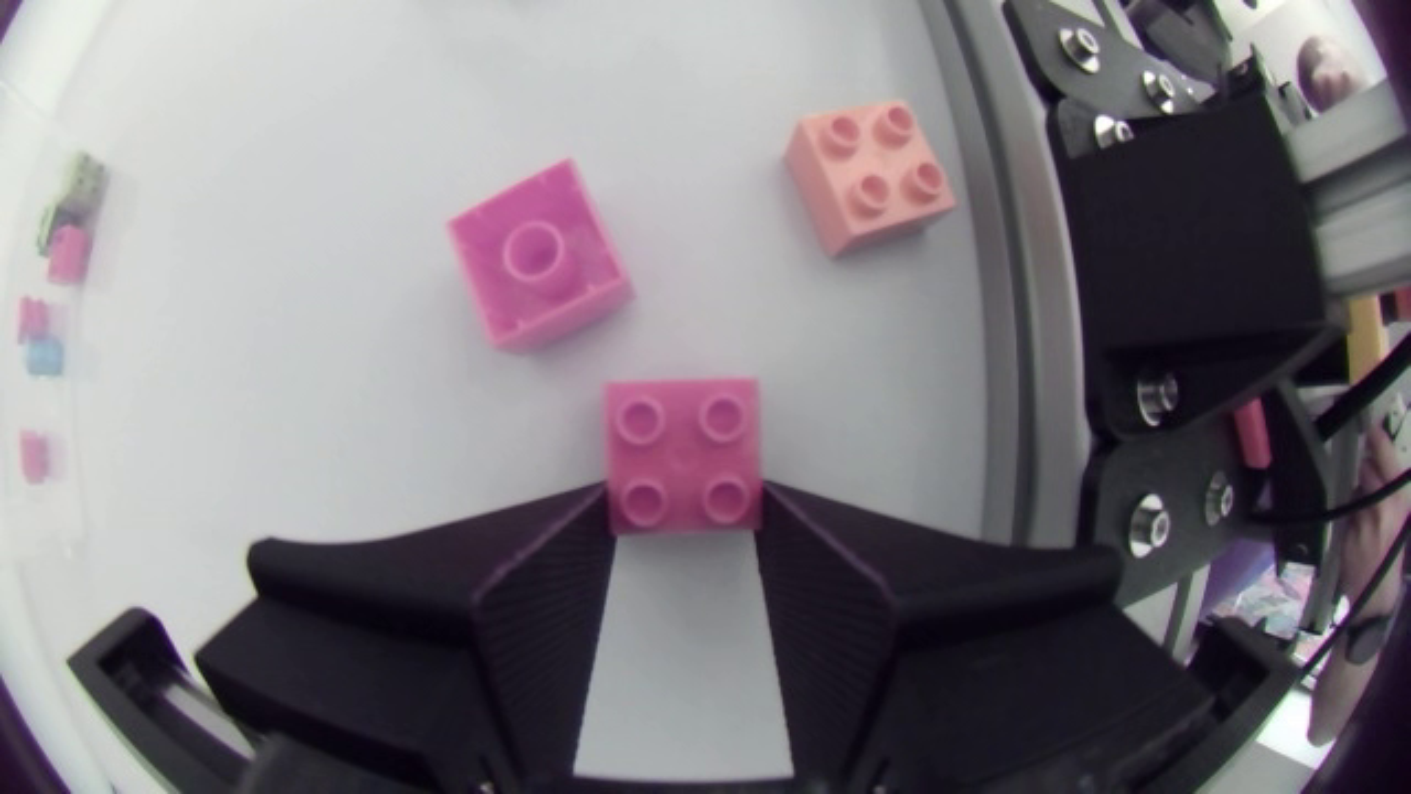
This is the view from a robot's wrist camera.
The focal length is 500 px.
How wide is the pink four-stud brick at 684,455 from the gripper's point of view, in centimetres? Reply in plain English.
For the pink four-stud brick at 684,455, the width is 3.0 cm.

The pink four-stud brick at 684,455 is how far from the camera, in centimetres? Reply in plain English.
The estimated depth of the pink four-stud brick at 684,455 from the camera is 9.6 cm.

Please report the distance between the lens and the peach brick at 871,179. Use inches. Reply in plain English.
The peach brick at 871,179 lies at roughly 4.0 in from the camera.

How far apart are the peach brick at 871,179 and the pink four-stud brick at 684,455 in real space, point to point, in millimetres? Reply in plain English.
A string stretched from the peach brick at 871,179 to the pink four-stud brick at 684,455 would measure 73 mm.

